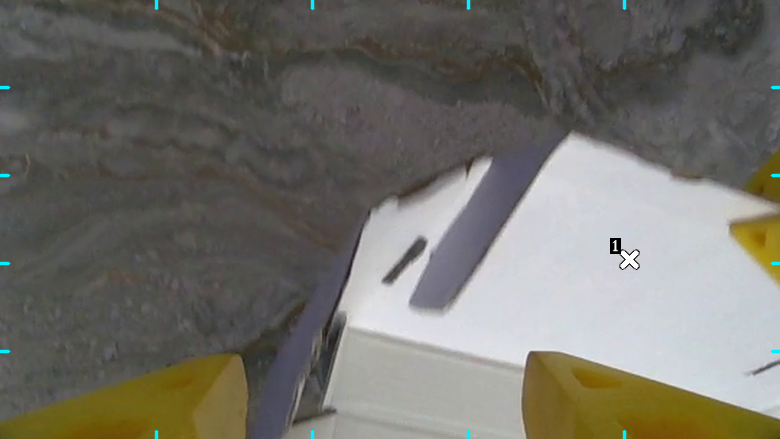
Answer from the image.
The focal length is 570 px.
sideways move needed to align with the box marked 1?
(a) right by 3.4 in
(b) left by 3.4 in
a
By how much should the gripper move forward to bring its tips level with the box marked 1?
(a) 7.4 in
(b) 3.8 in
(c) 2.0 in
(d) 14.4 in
b
